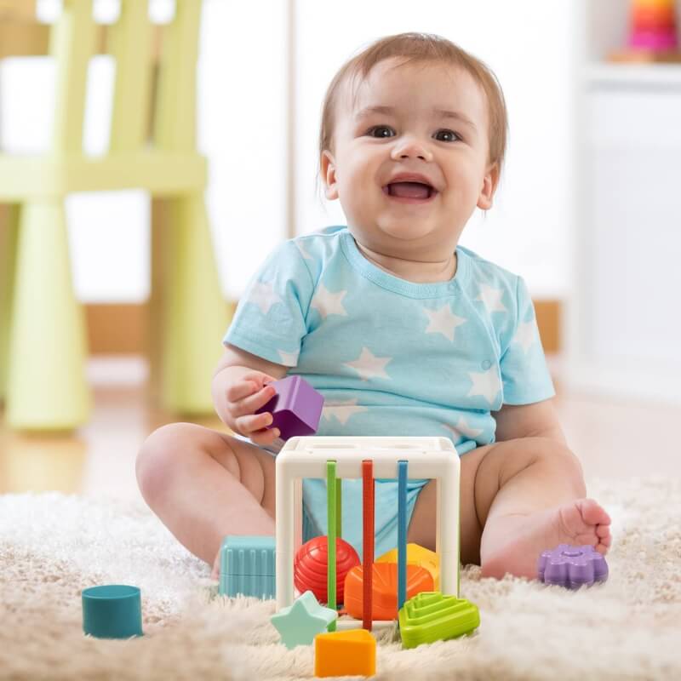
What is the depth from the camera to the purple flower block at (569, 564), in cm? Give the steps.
Edge pixels: (538, 566), (608, 569)
Actual span across the line of sight ≈ 5.4 cm
Apparent span = √((608 − 538)² + (569 − 566)²) = 70 px
Focal length ≈ 2860 px
Depth = focal length × actual span ÷ apparent span = 2860 × 5.4 ÷ 70 = 220.6 cm
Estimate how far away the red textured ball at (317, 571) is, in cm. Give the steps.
Edge pixels: (325, 536), (325, 604)
Actual span across the line of sight ≈ 5.3 cm
Apparent span = 604 − 536 = 68 px
Depth = focal length × actual span ÷ apparent span = 2860 × 5.3 ÷ 68 = 222.9 cm
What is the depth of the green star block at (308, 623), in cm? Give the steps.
Edge pixels: (283, 644), (334, 610)
Actual span across the line of sight ≈ 4.5 cm
Apparent span = √((334 − 283)² + (644 − 610)²) = 61 px
Depth = focal length × actual span ÷ apparent span = 2860 × 4.5 ÷ 61 = 211.0 cm
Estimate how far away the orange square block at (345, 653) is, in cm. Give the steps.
Edge pixels: (314, 653), (376, 653)
Actual span across the line of sight ≈ 4.4 cm
Apparent span = 376 − 314 = 62 px
Depth = focal length × actual span ÷ apparent span = 2860 × 4.4 ÷ 62 = 203.0 cm
